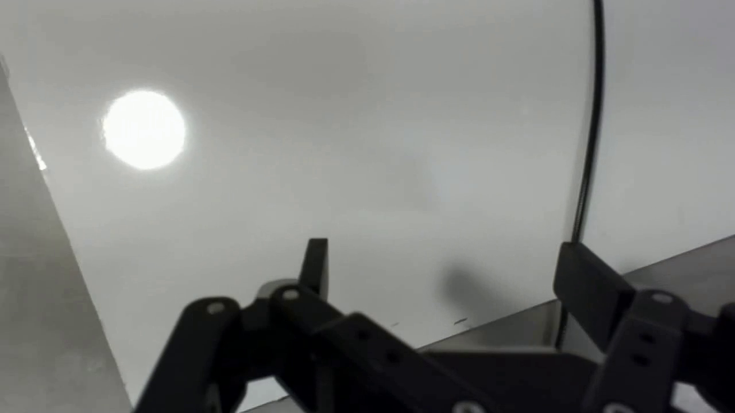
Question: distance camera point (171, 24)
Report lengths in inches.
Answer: 9.9 inches

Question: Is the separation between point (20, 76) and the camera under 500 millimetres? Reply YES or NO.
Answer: YES

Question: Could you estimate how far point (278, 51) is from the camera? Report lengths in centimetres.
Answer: 24.6 centimetres

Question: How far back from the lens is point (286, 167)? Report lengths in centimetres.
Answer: 24.6 centimetres

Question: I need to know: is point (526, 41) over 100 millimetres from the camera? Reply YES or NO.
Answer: YES

